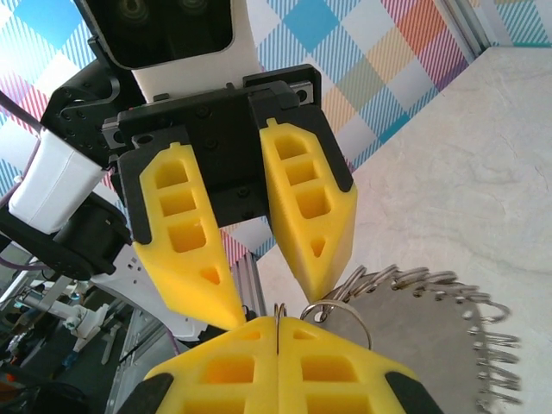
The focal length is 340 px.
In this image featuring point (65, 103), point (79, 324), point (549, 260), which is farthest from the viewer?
point (79, 324)

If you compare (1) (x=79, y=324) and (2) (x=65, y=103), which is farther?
(1) (x=79, y=324)

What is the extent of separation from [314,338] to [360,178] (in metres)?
0.703

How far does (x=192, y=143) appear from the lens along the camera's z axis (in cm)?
14.5

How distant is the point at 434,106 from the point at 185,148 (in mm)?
728

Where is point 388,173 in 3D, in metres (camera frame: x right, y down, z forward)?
(0.238, -0.070, 0.690)

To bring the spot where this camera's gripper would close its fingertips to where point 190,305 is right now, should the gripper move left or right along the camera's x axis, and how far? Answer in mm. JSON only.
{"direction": "left", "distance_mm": 27}

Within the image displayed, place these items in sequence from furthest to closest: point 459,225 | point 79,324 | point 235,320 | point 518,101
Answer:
point 79,324
point 518,101
point 459,225
point 235,320

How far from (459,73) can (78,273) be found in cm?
87.6

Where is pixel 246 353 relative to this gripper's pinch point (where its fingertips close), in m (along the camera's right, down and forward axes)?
(-0.007, -0.004, -0.021)

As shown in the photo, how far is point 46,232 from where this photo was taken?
382 mm

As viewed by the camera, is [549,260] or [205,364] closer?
[205,364]

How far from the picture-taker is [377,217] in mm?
631

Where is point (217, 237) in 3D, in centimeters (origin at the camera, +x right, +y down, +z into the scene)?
(-1.7, 0.9, 10.6)

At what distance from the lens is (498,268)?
1.361ft

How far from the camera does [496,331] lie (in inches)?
14.80

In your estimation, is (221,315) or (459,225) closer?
(221,315)

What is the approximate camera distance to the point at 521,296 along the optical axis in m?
0.379

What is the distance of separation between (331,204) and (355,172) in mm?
687

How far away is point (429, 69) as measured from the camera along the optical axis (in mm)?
777

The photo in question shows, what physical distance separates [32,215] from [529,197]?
1.981 ft

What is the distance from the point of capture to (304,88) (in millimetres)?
160

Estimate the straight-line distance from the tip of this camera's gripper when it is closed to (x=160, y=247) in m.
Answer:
0.044

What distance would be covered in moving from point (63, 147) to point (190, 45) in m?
0.191

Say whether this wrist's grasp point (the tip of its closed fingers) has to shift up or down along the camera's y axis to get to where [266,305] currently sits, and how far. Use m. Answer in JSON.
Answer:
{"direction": "down", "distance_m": 0.169}

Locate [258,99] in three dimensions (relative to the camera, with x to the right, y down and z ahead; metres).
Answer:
(-0.005, -0.044, 0.136)

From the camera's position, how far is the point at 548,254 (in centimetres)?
38.6
